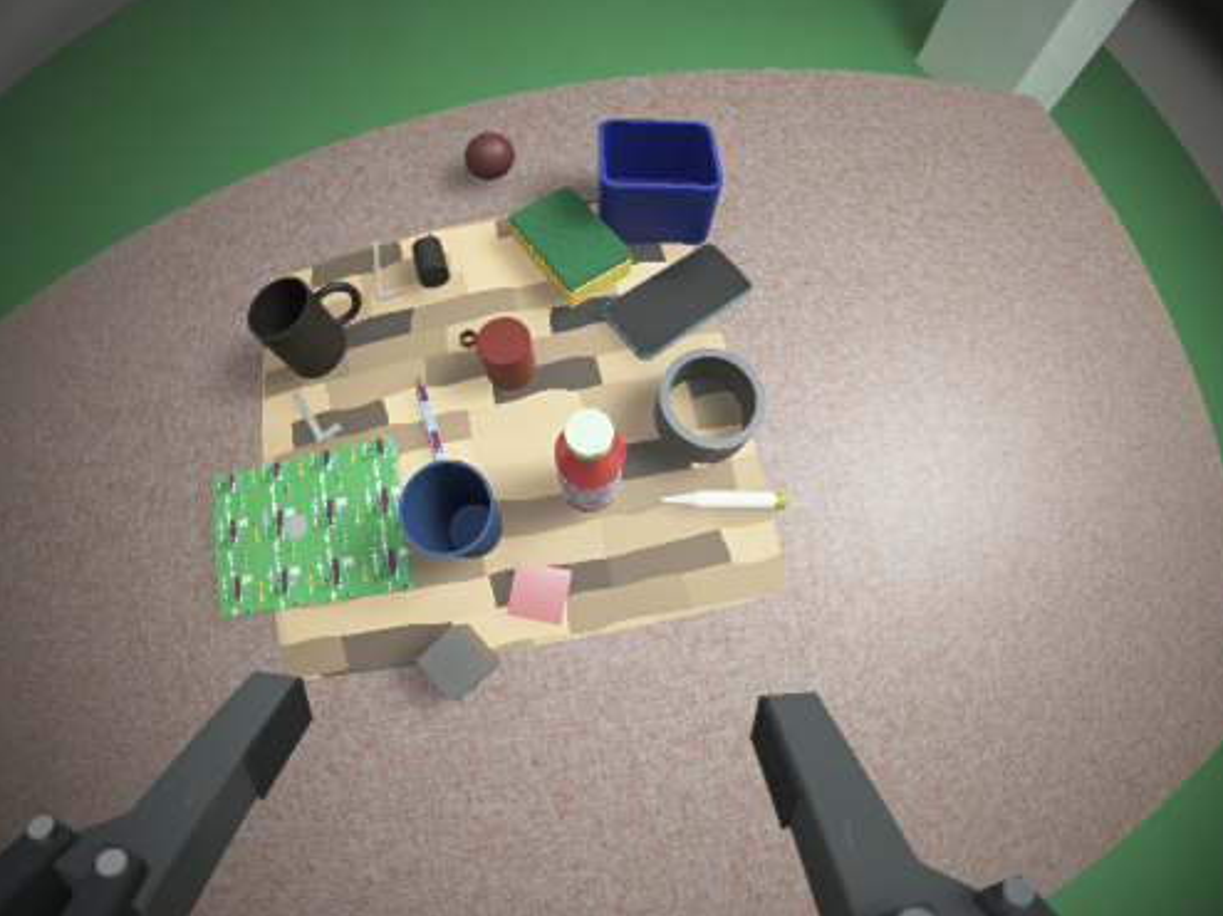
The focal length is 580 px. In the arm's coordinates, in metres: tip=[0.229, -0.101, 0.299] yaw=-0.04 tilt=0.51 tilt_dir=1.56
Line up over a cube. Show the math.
Cube: at (459, 662)
Spot straight below the gripper: (577, 637)
Error right in the image ≈ -0.092 m
Error up in the image ≈ -0.022 m
Image right, in the arm's axes = (cos(yaw), sin(yaw)) = (cos(-0.04), sin(-0.04)) = (0.999, -0.040)
Image up, in the arm's axes = (-sin(yaw), cos(yaw)) = (0.040, 0.999)
Move = error right × image right + error up × image up = -0.092 × (0.999, -0.040) + (-0.022) × (0.040, 0.999) = (-0.093, -0.018) m
Goal = tip + move = (0.229, -0.101) + (-0.093, -0.018) = (0.136, -0.119) m
Distance to move = √((-0.093)² + (-0.018)²) = 0.095 m
Lined up to begin with (within 0.02 m)? 0.095 ≥ 0.02, so no
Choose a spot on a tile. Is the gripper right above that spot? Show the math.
Tile: at (538, 592)
Spot straight below the gripper: (577, 637)
Error right in the image ≈ -0.035 m
Error up in the image ≈ 0.038 m
Image right, in the arm's axes = (cos(yaw), sin(yaw)) = (cos(-0.04), sin(-0.04)) = (0.999, -0.040)
Image up, in the arm's axes = (-sin(yaw), cos(yaw)) = (0.040, 0.999)
Move = error right × image right + error up × image up = -0.035 × (0.999, -0.040) + 0.038 × (0.040, 0.999) = (-0.033, 0.039) m
Goal = tip + move = (0.229, -0.101) + (-0.033, 0.039) = (0.196, -0.062) m
Distance to move = √((-0.033)² + 0.039²) = 0.051 m
Lined up (within 0.02 m)? 0.051 ≥ 0.02, so no
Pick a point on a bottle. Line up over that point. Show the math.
Bottle: at (590, 461)
Spot straight below the gripper: (577, 637)
Error right in the image ≈ 0.008 m
Error up in the image ≈ 0.119 m
Image right, in the arm's axes = (cos(yaw), sin(yaw)) = (cos(-0.04), sin(-0.04)) = (0.999, -0.040)
Image up, in the arm's axes = (-sin(yaw), cos(yaw)) = (0.040, 0.999)
Move = error right × image right + error up × image up = 0.008 × (0.999, -0.040) + 0.119 × (0.040, 0.999) = (0.013, 0.119) m
Goal = tip + move = (0.229, -0.101) + (0.013, 0.119) = (0.242, 0.018) m
Distance to move = √(0.013² + 0.119²) = 0.120 m
Lined up to begin with (within 0.02 m)? 0.120 ≥ 0.02, so no
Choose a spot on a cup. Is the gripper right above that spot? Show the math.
Cup: at (449, 511)
Spot straight below the gripper: (577, 637)
Error right in the image ≈ -0.113 m
Error up in the image ≈ 0.104 m
Image right, in the arm's axes = (cos(yaw), sin(yaw)) = (cos(-0.04), sin(-0.04)) = (0.999, -0.040)
Image up, in the arm's axes = (-sin(yaw), cos(yaw)) = (0.040, 0.999)
Move = error right × image right + error up × image up = -0.113 × (0.999, -0.040) + 0.104 × (0.040, 0.999) = (-0.109, 0.108) m
Goal = tip + move = (0.229, -0.101) + (-0.109, 0.108) = (0.120, 0.007) m
Distance to move = √((-0.109)² + 0.108²) = 0.153 m
Lined up (within 0.02 m)? 0.153 ≥ 0.02, so no
